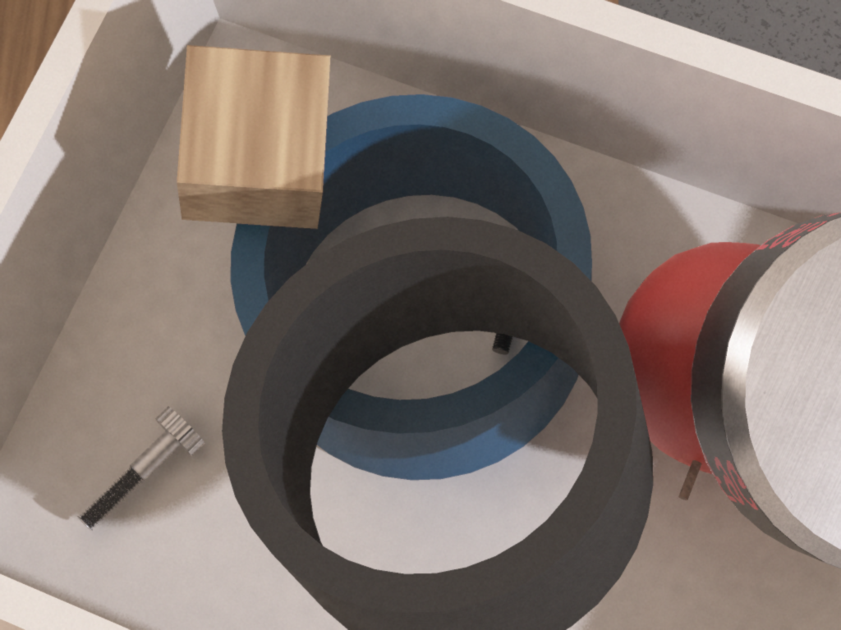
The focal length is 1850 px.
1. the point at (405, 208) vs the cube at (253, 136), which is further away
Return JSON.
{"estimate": "point at (405, 208)"}
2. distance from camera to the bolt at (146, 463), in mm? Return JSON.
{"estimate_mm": 502}
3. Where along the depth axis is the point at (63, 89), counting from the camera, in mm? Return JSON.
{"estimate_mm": 472}
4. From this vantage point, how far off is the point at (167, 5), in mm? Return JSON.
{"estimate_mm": 515}
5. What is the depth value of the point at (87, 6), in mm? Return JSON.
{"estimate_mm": 479}
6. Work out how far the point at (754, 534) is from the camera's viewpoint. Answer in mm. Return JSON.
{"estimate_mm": 494}
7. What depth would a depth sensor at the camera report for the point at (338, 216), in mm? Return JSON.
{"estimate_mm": 527}
